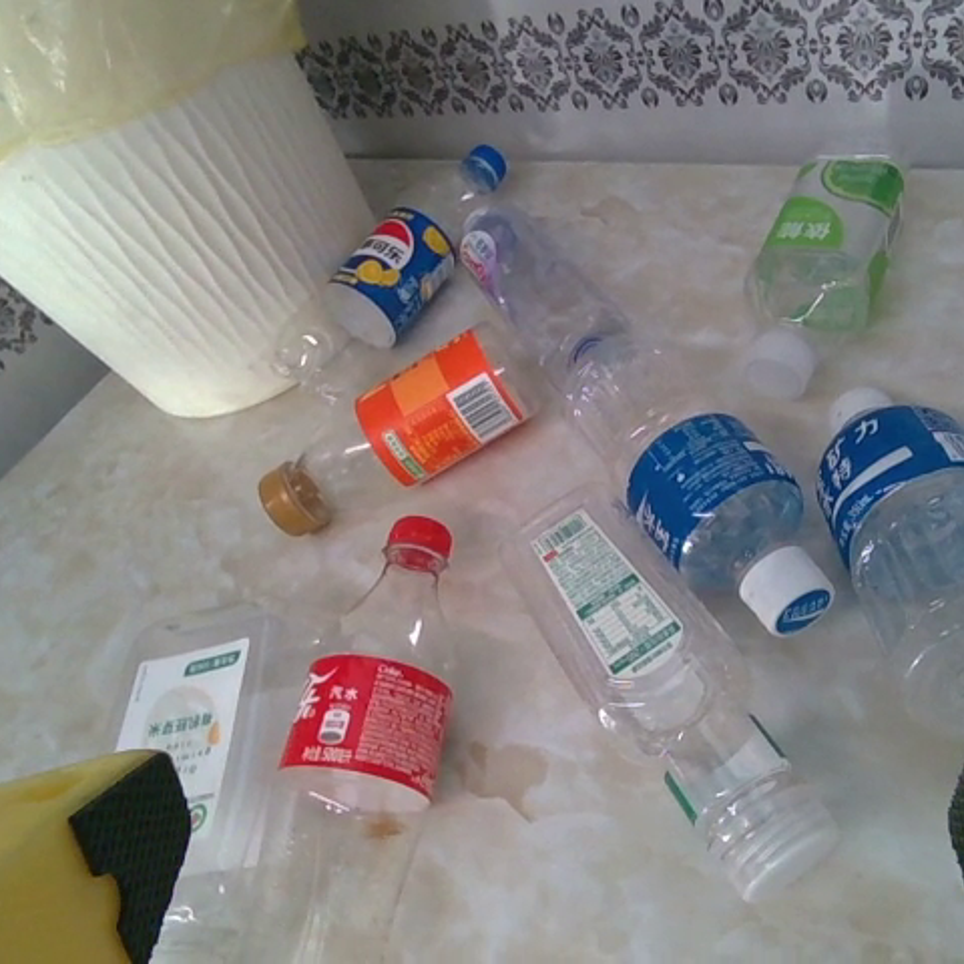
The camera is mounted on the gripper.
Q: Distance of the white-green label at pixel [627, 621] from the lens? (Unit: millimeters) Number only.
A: 290
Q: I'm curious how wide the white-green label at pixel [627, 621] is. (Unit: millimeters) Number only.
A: 29
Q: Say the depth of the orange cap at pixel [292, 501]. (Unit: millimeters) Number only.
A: 428
